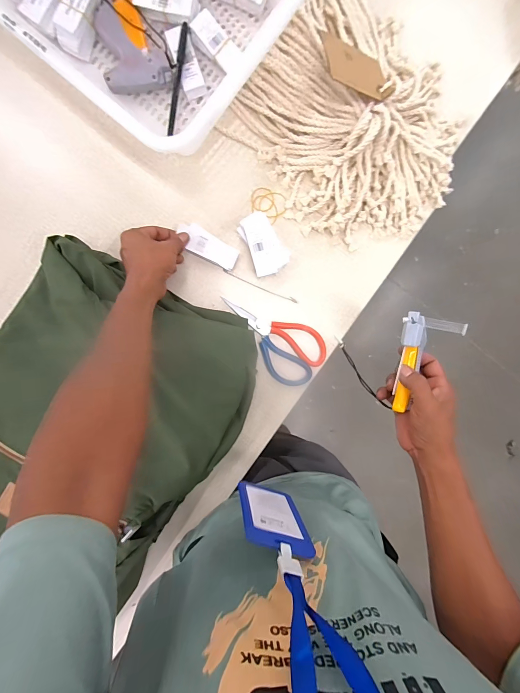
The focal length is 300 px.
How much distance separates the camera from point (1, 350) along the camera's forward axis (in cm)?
40.7

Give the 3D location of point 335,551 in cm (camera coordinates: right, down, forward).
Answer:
(7.2, 19.5, 28.5)

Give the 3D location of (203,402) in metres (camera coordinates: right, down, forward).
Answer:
(-0.081, 0.081, 0.430)

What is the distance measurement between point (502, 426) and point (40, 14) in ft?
6.662

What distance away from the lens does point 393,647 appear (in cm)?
19.3

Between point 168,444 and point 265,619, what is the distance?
247 millimetres

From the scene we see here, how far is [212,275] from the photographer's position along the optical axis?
486mm

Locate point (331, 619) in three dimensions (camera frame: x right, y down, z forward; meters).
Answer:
(0.052, 0.200, 0.219)

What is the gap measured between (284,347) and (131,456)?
0.296 meters

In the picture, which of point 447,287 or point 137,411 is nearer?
point 137,411

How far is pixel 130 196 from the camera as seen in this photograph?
475 mm

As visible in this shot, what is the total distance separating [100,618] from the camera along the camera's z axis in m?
0.176

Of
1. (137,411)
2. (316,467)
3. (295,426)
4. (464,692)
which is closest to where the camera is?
(464,692)

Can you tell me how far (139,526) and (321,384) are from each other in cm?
99.0

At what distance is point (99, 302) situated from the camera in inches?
15.69

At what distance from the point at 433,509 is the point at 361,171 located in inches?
18.48

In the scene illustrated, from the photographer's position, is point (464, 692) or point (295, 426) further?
point (295, 426)

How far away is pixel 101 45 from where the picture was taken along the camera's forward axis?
0.442 m

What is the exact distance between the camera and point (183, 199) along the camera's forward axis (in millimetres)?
475

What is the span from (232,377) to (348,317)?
8.76 inches

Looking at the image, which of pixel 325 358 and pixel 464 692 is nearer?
pixel 464 692

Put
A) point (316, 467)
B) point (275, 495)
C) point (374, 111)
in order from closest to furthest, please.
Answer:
point (275, 495)
point (374, 111)
point (316, 467)

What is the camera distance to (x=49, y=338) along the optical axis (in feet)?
1.321
